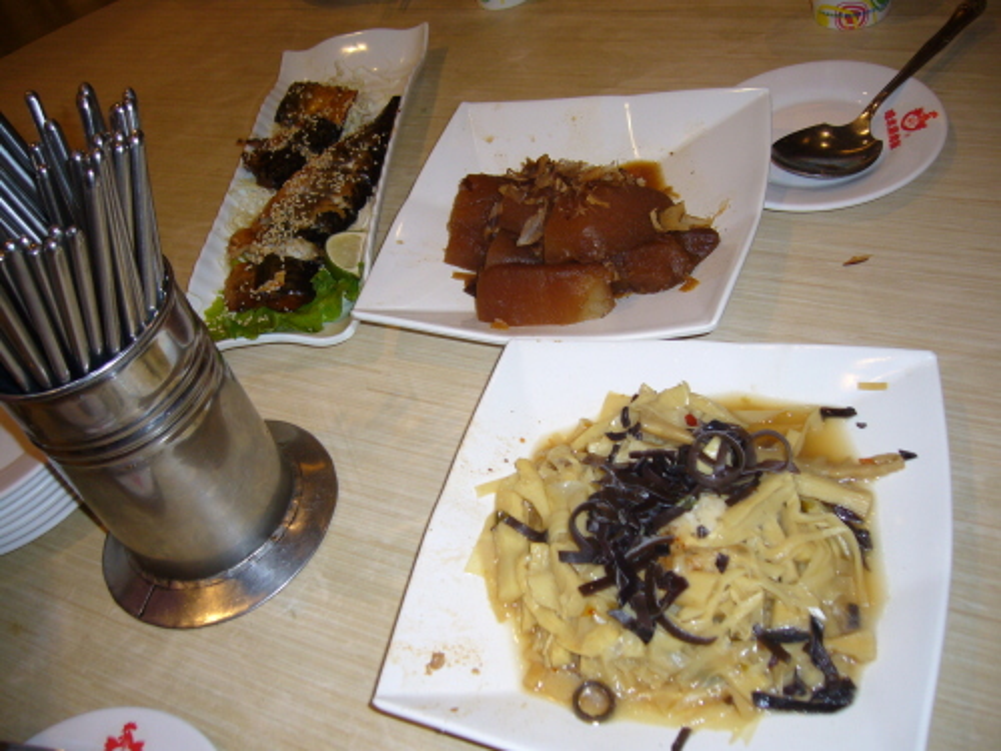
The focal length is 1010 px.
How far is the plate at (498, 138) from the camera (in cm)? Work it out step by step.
Edges: (389, 228), (761, 212)
Actual span: about 24.0 cm
Span in the image = sqrt((761 - 389)^2 + (228 - 212)^2) = 372 px
Depth = focal length * actual span / span in the image = 1010 * 24.0 / 372 = 65.2 cm
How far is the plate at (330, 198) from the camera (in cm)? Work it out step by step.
Edges: (343, 34), (262, 342)
Actual span: about 23.6 cm
Span in the image = sqrt((343 - 262)^2 + (342 - 34)^2) = 318 px
Depth = focal length * actual span / span in the image = 1010 * 23.6 / 318 = 75.0 cm
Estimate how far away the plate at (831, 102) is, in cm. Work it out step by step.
Edges: (741, 83), (945, 140)
Actual span: about 13.8 cm
Span in the image = sqrt((945 - 741)^2 + (140 - 83)^2) = 212 px
Depth = focal length * actual span / span in the image = 1010 * 13.8 / 212 = 65.7 cm
